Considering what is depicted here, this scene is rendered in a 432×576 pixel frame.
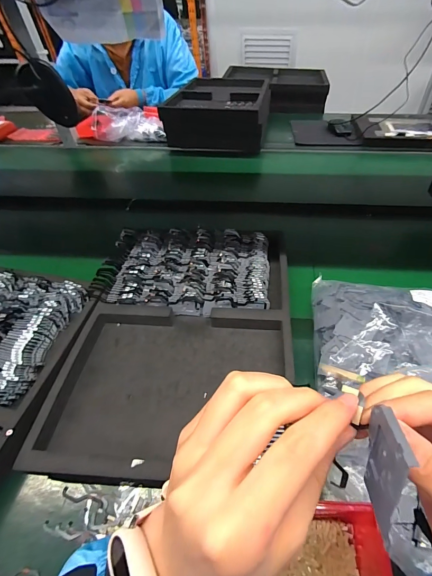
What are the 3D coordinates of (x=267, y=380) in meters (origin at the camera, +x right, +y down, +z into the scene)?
(0.025, 0.044, 0.135)

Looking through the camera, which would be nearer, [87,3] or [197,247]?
[197,247]

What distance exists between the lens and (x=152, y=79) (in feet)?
4.05

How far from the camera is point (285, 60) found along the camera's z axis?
2.30 metres

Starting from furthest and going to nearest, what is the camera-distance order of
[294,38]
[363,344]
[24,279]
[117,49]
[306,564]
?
[294,38], [117,49], [24,279], [363,344], [306,564]

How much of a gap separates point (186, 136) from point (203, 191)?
17.5 cm

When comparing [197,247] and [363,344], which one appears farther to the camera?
[197,247]

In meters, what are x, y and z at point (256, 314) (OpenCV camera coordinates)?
(0.064, 0.040, 0.432)

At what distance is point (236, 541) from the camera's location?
96mm

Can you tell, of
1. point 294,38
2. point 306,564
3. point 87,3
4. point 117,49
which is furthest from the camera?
point 294,38

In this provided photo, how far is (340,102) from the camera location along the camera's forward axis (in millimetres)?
2286

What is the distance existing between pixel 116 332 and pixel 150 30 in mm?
786

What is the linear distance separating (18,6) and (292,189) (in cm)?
83.4

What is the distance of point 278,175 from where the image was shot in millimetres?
938

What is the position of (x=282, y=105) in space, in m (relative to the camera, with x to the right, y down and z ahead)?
(0.278, -0.742, 1.187)

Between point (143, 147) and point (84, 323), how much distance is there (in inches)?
29.55

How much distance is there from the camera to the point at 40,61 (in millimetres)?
854

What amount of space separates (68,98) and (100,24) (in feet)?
0.71

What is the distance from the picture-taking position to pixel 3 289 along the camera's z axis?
504 mm

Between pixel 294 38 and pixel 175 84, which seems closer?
pixel 175 84

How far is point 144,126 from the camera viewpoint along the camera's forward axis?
0.98 m

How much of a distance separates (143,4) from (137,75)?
0.55m

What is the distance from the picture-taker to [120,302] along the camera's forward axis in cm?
45.7
